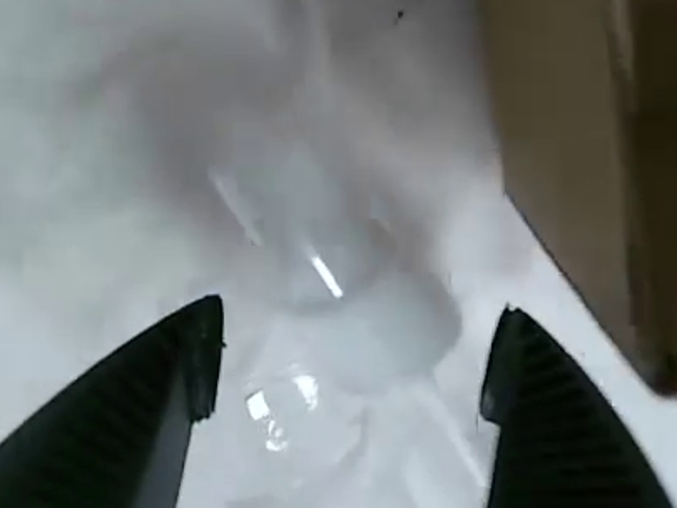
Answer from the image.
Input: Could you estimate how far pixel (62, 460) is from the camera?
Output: Roughly 0.094 m.
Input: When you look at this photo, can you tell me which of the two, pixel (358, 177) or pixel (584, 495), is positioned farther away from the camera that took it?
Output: Pixel (358, 177).
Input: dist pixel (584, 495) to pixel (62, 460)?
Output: Roughly 0.063 m.
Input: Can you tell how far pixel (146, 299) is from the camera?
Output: Roughly 0.142 m.
